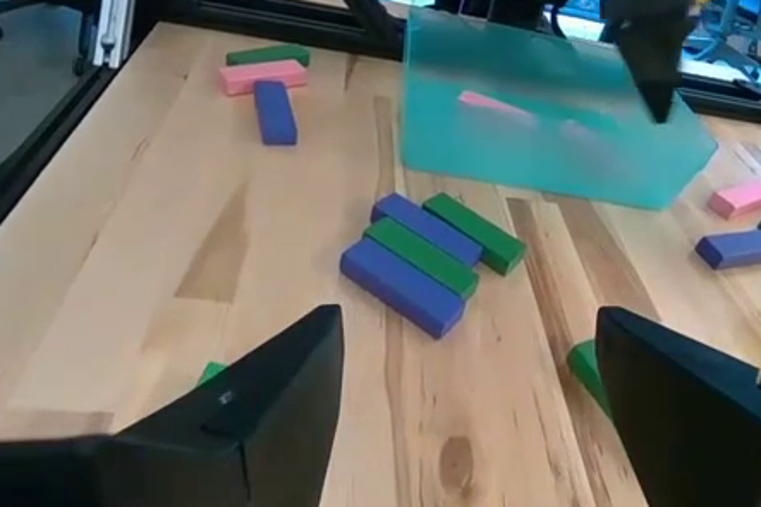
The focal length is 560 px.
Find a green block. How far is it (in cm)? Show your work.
Pixel: (502, 248)
Edges: (425, 201), (518, 263)
Size in pixels = √((518 - 425)² + (263 - 201)²) = 112 px
Real size ≈ 7.7 cm
Depth = focal length · real size / size in pixels = 560 · 7.7 / 112 = 38.5 cm
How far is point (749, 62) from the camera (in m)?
3.351
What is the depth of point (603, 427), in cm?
29.4
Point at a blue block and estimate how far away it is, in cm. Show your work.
Pixel: (414, 294)
Edges: (347, 250), (454, 322)
Size in pixels = √((454 - 347)² + (322 - 250)²) = 129 px
Real size ≈ 7.6 cm
Depth = focal length · real size / size in pixels = 560 · 7.6 / 129 = 33.0 cm
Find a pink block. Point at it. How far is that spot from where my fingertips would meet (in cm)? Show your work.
Where the fingertips would meet: at (485, 327), depth ≈ 10.9 cm
Pink block: at (286, 71), depth ≈ 49.2 cm
Ahead = object depth - fingertip depth = 49.2 - 10.9 = 38.3 cm
Right of the fingertips ≈ -13.9 cm
Down from the fingertips ≈ -16.1 cm
Total distance = √(ahead² + right² + down²) = √(38.3² + (-13.9)² + (-16.1)²) = 43.8 cm
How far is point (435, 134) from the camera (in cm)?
42.1
